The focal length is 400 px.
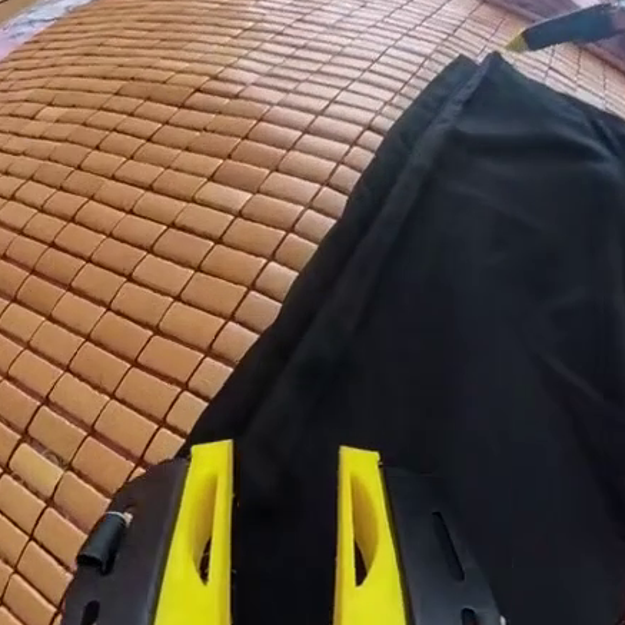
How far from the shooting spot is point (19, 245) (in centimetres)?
30.0

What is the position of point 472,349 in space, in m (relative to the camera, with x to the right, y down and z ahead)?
(0.100, 0.019, 0.244)

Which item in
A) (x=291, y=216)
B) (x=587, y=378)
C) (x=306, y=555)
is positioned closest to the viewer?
(x=306, y=555)

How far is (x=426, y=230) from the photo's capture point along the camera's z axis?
11.36 inches

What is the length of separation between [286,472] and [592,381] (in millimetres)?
216

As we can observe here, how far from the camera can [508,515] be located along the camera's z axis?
0.196 meters

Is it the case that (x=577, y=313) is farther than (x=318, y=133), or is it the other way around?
(x=318, y=133)

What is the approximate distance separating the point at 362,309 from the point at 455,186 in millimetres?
144

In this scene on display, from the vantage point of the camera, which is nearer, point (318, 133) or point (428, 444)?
point (428, 444)

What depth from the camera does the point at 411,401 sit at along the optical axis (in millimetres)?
226

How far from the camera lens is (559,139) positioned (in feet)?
1.205

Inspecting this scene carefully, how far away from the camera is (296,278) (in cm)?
27.8

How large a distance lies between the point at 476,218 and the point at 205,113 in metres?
0.264

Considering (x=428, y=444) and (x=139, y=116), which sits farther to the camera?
(x=139, y=116)

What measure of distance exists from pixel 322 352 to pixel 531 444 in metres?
0.140

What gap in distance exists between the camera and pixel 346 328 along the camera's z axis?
248 mm

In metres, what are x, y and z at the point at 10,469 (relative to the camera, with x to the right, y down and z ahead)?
(-0.206, 0.091, 0.211)

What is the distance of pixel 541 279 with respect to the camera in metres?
0.275

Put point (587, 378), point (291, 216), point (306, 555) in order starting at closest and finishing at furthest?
point (306, 555) → point (587, 378) → point (291, 216)

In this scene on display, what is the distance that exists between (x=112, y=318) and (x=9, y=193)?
0.689 feet

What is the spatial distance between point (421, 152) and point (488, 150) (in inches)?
2.60

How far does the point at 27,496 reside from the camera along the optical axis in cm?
20.1

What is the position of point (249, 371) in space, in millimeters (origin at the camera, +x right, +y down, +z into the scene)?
(-38, 34, 239)
